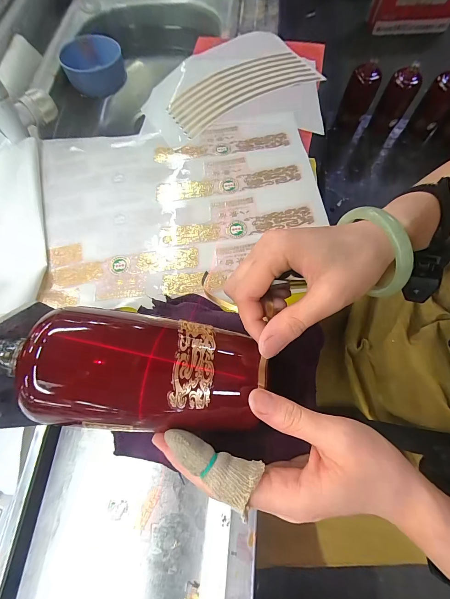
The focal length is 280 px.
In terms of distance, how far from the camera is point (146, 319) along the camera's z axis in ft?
0.706

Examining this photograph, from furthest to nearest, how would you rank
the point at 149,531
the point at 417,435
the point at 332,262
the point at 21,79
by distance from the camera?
the point at 21,79 → the point at 417,435 → the point at 149,531 → the point at 332,262

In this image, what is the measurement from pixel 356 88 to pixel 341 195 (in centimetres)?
30.9

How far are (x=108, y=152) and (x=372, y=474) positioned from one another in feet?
1.539

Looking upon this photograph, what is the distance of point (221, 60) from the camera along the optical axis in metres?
0.477

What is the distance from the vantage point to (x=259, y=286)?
0.195 meters

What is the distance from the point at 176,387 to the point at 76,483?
0.183m

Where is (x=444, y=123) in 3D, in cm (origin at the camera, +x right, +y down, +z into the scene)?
(68.4, -55.0, 86.4)

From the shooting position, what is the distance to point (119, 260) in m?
0.338

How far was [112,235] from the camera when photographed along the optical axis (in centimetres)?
35.0

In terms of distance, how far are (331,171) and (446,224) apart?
717 mm

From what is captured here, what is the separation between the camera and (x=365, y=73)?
0.789m

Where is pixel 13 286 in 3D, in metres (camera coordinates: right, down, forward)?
(-0.248, -0.015, 0.324)

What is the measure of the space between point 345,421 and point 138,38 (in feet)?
2.653

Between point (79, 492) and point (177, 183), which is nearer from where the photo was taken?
point (79, 492)

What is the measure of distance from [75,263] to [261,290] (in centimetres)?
25.6

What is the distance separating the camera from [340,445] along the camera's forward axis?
169 millimetres

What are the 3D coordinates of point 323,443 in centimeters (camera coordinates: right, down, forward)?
(6.2, 9.0, 17.4)

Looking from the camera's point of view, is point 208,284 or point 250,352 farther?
point 208,284

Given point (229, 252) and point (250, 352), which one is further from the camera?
point (229, 252)

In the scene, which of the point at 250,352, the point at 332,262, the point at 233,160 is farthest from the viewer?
the point at 233,160

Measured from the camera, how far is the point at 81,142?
408mm

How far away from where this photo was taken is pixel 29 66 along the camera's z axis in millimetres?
490
